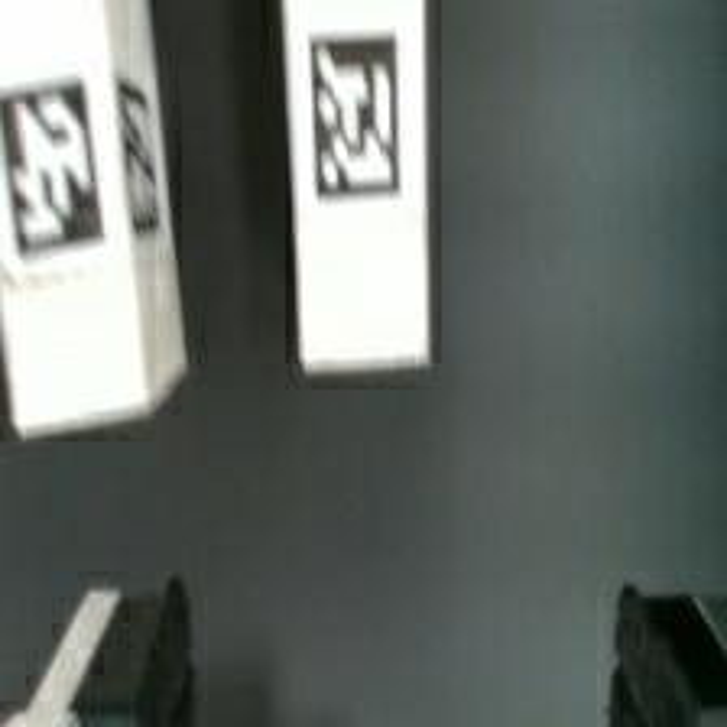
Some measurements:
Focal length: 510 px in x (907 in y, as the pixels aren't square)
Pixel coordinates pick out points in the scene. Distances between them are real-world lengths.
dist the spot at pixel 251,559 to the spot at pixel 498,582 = 8 centimetres
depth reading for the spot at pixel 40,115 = 11 centimetres
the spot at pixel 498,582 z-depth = 16 centimetres
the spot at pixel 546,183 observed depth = 15 centimetres
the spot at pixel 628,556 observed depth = 16 centimetres
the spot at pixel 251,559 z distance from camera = 15 centimetres
